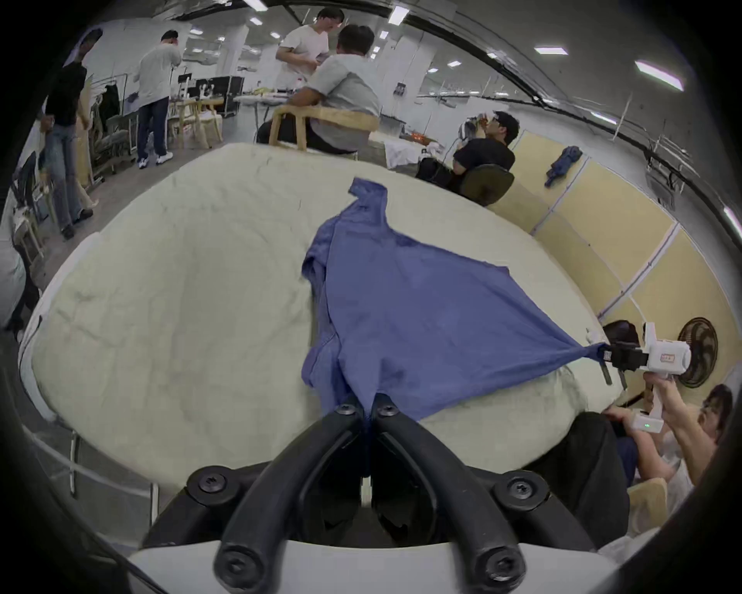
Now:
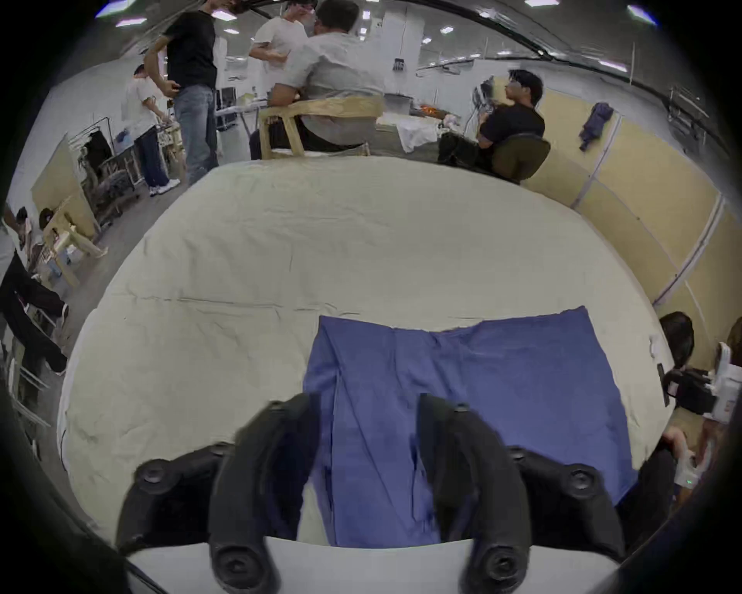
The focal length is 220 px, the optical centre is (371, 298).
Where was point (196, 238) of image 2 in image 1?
[227, 181]
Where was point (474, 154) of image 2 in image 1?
[448, 178]
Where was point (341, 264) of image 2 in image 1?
[337, 213]
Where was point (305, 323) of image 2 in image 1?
[313, 235]
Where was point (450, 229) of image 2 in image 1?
[413, 213]
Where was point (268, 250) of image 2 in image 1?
[287, 197]
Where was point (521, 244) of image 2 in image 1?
[467, 234]
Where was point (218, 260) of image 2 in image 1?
[248, 195]
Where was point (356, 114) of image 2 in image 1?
[356, 126]
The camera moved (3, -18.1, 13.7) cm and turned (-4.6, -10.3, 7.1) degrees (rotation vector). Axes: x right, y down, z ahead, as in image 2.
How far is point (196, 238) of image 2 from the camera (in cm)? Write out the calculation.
In image 1: (227, 181)
Lens distortion: too large to triangulate
Estimated depth ≈ 36.1 cm
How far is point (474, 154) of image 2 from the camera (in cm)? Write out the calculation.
In image 1: (448, 178)
Lens distortion: too large to triangulate
Estimated depth ≈ 113.2 cm
